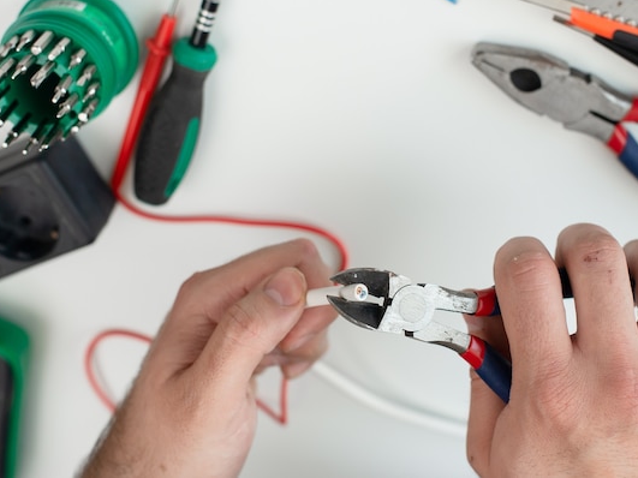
[INFO] the white electrical cable at pixel 388,405 or the screwdriver bit set nearer camera: screwdriver bit set
[INFO] the screwdriver bit set length (centimetres): 10
[INFO] closer: the red test lead at pixel 147,88 or the wire cutter at pixel 419,315: wire cutter
[INFO] required jaw opening for the screwdriver bit set (centimetres): 7
[INFO] lens-to-black rubber grip at pixel 168,135 distance (centimetres): 67
[INFO] the screwdriver bit set at pixel 59,66 / the white electrical cable at pixel 388,405 distance (centimetres): 29
[INFO] the black rubber grip at pixel 168,135 real width (centimetres): 3
[INFO] range the red test lead at pixel 147,88 to the wire cutter at pixel 419,315 (centimetres): 22
